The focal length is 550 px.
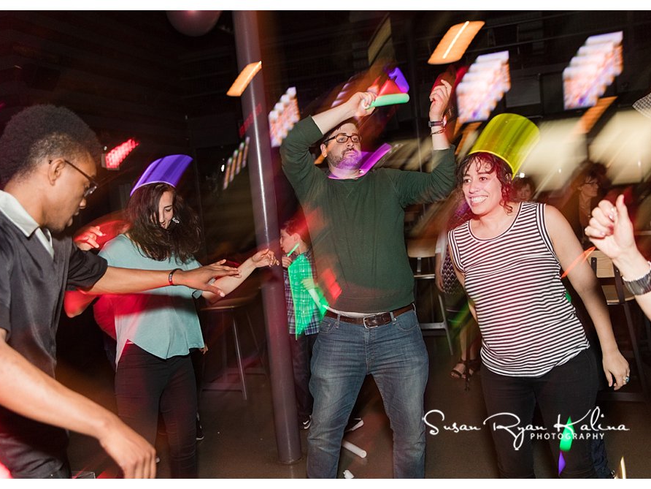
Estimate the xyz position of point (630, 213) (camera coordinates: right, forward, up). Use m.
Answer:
(3.77, 6.82, 0.38)

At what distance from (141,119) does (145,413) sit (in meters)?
5.04

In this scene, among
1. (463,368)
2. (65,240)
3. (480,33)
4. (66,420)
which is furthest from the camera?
(480,33)

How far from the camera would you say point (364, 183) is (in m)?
2.33

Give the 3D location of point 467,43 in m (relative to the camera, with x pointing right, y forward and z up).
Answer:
(1.66, 6.45, 2.34)

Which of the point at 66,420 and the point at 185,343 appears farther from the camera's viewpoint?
the point at 185,343

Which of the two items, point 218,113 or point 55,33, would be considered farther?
point 218,113

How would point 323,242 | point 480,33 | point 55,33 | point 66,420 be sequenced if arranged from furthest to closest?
point 480,33 → point 55,33 → point 323,242 → point 66,420

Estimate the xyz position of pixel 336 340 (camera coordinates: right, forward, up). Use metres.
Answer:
(0.05, 2.25, -0.39)

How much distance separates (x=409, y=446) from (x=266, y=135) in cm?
171

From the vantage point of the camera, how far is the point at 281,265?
118 inches

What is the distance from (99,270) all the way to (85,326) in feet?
13.9

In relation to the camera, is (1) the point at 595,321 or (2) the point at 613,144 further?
(2) the point at 613,144

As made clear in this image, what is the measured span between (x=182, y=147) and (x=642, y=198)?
604 cm

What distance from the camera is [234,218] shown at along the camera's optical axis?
27.3ft

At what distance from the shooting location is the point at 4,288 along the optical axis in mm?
1476

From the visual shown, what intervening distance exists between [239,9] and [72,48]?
11.1ft

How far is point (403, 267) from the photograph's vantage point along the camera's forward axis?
2276mm

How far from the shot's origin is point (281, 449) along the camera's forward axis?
10.1 ft

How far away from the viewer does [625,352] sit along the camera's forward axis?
14.1 ft

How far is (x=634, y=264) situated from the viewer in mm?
1561

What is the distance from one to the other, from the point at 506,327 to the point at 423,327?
3612 mm

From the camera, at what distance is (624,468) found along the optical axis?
8.98 ft
